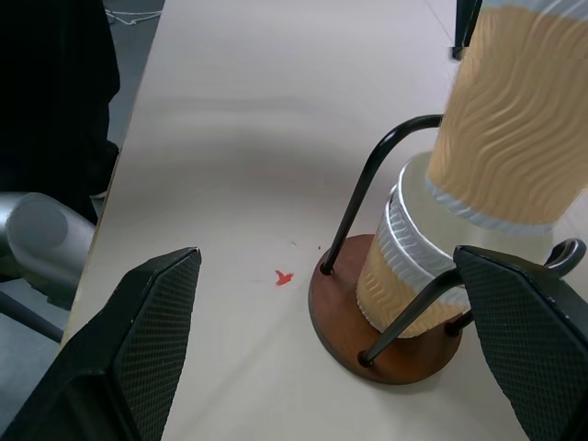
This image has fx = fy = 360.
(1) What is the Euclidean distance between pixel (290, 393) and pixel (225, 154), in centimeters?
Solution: About 19.8 cm, straight-line.
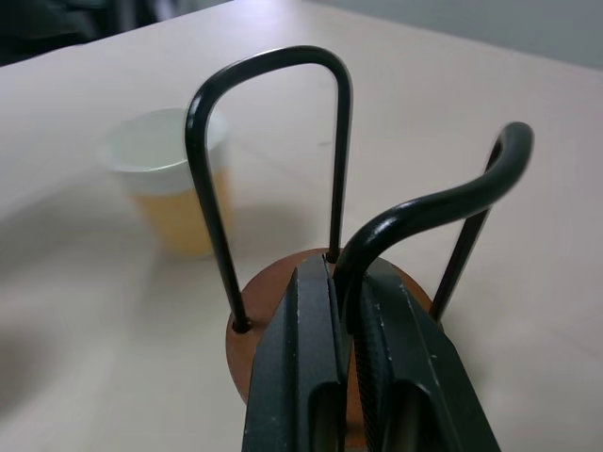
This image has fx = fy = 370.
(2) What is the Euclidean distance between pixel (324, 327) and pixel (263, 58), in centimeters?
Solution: About 6.8 cm, straight-line.
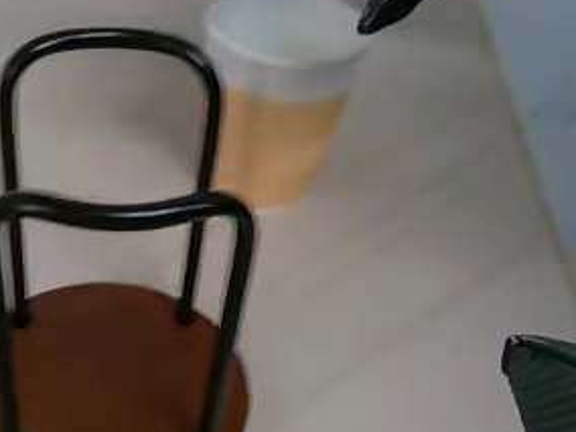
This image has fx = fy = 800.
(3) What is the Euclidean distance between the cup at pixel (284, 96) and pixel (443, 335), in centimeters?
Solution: About 11.8 cm, straight-line.
